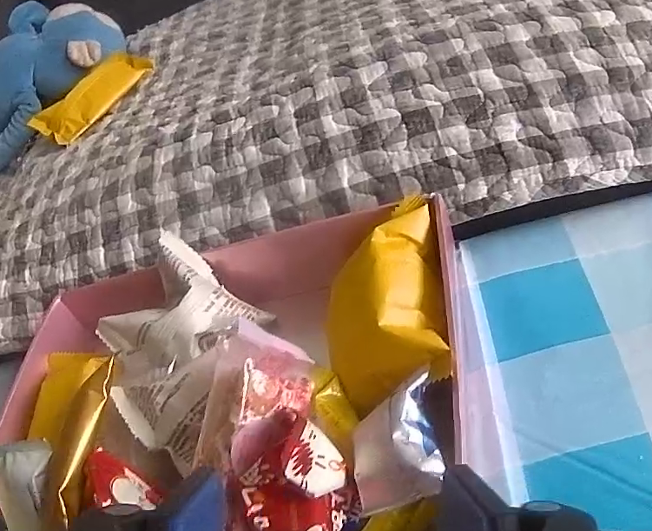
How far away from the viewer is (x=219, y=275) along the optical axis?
14.62 inches

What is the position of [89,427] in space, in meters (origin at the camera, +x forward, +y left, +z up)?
(0.267, 0.105, -0.070)

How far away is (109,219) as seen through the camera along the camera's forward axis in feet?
1.415

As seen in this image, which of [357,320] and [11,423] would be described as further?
[11,423]

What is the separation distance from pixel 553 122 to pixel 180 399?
246mm

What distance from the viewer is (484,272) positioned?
0.339 m

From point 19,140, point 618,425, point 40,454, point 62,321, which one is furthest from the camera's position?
point 19,140

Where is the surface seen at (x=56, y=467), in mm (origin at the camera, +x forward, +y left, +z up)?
(263, 122, -88)

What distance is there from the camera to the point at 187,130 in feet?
1.475

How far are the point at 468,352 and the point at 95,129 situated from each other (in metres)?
0.426

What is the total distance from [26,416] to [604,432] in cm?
30.7

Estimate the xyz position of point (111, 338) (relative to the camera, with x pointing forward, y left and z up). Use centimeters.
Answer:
(34.2, 11.8, -3.9)

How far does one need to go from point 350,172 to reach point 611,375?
0.187 meters

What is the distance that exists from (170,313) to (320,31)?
288 mm

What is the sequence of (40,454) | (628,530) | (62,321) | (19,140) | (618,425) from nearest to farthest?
(628,530) → (618,425) → (40,454) → (62,321) → (19,140)

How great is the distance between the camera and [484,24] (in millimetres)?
388

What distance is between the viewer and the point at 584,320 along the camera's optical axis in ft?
0.951

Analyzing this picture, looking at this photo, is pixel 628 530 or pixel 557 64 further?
pixel 557 64

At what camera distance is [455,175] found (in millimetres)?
354

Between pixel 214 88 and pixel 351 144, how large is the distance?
0.178 metres

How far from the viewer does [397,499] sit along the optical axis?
0.210 m

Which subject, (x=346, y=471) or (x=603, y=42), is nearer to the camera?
(x=346, y=471)

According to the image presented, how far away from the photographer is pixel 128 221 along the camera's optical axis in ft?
1.392
